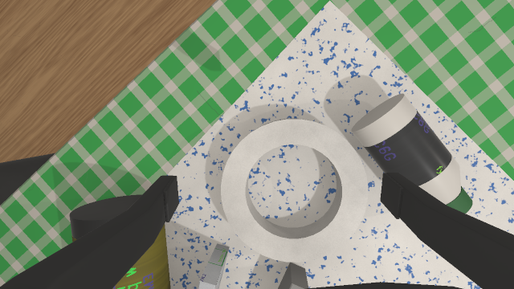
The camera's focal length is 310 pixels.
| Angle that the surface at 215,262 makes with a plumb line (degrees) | 0 |
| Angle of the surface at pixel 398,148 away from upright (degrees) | 68 |
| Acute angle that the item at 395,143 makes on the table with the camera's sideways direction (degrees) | 51 |
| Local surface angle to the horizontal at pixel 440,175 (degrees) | 6 |
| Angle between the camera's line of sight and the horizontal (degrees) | 83 |
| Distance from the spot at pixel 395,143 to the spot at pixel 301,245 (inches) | 4.2 |
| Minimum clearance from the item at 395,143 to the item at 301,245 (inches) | 0.3 |
